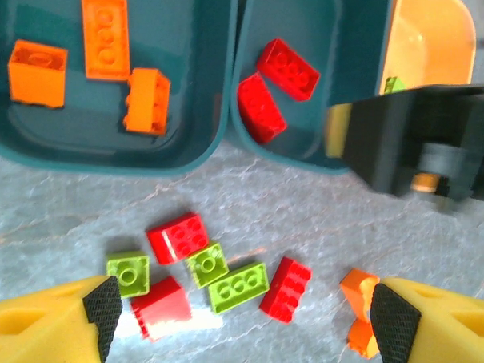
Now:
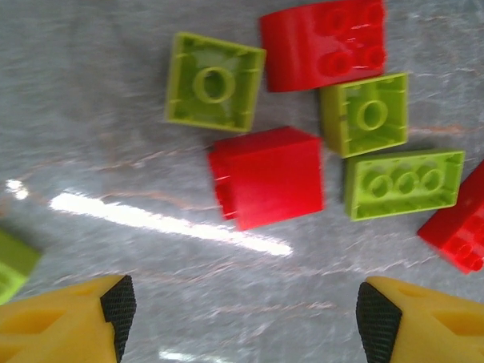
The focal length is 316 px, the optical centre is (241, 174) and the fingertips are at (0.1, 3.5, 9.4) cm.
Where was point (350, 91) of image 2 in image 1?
[194, 259]
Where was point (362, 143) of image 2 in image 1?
[207, 278]
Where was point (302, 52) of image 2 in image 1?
[167, 248]
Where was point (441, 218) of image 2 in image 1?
[268, 296]
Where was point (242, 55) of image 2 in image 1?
[139, 261]
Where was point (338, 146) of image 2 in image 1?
[195, 283]
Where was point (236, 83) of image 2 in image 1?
[139, 272]
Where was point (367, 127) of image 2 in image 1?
[207, 270]
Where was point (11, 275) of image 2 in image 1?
out of view
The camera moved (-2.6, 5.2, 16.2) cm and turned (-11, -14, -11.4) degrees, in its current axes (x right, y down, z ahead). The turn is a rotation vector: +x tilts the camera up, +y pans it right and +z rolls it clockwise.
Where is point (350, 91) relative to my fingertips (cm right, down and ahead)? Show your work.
Match in image 1: (194, 259)
Lens distortion: small
Corrected for the turn = (194, 259) rotated by (11, 14, 11.4) degrees = (262, 193)
Shift in y = 193 - 91 = 102 px
Pixels from centre = 193 - 174 = 19 px
Depth = (focal length · move down - pixels from centre · move ahead) / shift = (316 · 5.2 - 19 · 16.2) / 102 = (1643.2 - 307.8) / 102 = 1335.4 / 102 = 13.1 cm
Right of the camera = (x - centre x) · depth / focal length = (350 - 241) · 13.1 / 316 = 4.5 cm
Down from the camera = (y - centre y) · depth / focal length = (91 - 174) · 13.1 / 316 = -3.4 cm
Offset = (right, down, depth) - fingertips = (4.5, -3.4, 13.1) - (0.1, 3.5, 9.4) = (4.4, -6.9, 3.7) cm
Between the fingers? no
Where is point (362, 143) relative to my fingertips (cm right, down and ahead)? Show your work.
Match in image 1: (207, 278)
Lens distortion: small
Corrected for the turn = (207, 278) rotated by (11, 14, 11.4) degrees = (271, 213)
Shift in x = 271 - 362 = -91 px
Pixels from centre = 271 - 241 = 30 px
Depth = (focal length · move right - pixels from centre · move ahead) / shift = (316 · (-2.6) - 30 · 16.2) / (-91) = (-821.6 - 486) / (-91) = -1307.6 / (-91) = 14.4 cm
Right of the camera = (x - centre x) · depth / focal length = (362 - 241) · 14.4 / 316 = 5.5 cm
Down from the camera = (y - centre y) · depth / focal length = (143 - 174) · 14.4 / 316 = -1.4 cm
Offset = (right, down, depth) - fingertips = (5.5, -1.4, 14.4) - (0.1, 3.5, 9.4) = (5.4, -4.9, 5.0) cm
Between the fingers? no
